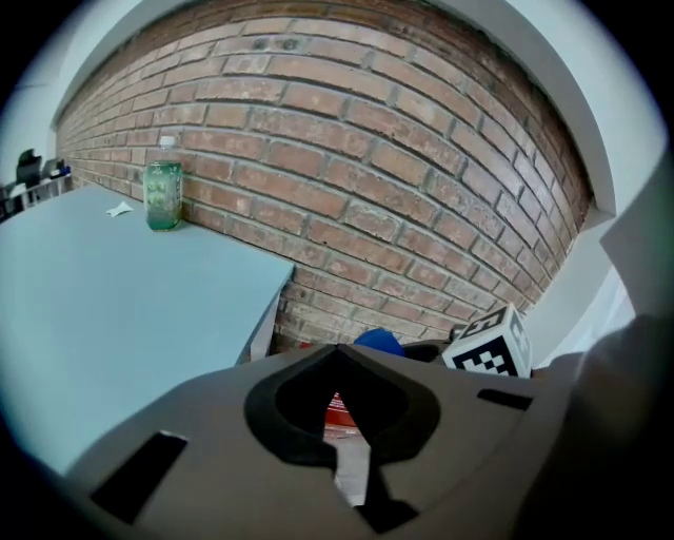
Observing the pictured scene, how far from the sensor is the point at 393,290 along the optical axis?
0.380 metres

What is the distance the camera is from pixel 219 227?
32.8 centimetres

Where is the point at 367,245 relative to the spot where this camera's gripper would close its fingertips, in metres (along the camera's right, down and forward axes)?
(0.056, -0.102, 0.220)

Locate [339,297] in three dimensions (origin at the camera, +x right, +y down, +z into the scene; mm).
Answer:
(8, 75, 401)

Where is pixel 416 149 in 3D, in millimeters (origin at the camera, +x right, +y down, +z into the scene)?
(146, -218, 233)

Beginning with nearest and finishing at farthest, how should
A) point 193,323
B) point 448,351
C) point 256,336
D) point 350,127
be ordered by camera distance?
point 448,351
point 193,323
point 350,127
point 256,336

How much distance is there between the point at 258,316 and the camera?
20.7 cm

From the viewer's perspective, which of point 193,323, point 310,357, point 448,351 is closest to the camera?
point 310,357

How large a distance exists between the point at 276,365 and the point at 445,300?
0.459m

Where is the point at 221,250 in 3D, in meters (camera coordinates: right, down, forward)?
(-0.241, -0.038, 0.292)

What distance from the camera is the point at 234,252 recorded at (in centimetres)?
30.4

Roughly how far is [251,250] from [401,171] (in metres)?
0.349

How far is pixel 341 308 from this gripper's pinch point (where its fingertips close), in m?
0.314

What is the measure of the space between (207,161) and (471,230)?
0.606m

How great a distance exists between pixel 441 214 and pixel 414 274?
148 millimetres

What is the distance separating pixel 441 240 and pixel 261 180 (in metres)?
0.398

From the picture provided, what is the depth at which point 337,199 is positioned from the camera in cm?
29.0

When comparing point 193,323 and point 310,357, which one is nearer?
point 310,357

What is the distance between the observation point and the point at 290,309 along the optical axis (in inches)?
17.10

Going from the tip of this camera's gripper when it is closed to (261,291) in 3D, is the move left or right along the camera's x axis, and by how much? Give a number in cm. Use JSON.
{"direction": "left", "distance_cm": 13.2}

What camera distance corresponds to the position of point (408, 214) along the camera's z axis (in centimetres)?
29.2

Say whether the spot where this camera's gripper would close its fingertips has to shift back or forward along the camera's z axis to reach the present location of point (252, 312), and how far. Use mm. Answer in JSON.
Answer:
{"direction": "forward", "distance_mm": 98}

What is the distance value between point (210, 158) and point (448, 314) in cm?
73.6

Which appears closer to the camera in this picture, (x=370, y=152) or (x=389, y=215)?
(x=370, y=152)

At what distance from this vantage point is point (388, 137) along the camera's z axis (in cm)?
22.9

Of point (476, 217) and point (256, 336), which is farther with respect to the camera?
point (256, 336)

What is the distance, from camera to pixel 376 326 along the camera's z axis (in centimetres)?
44.5
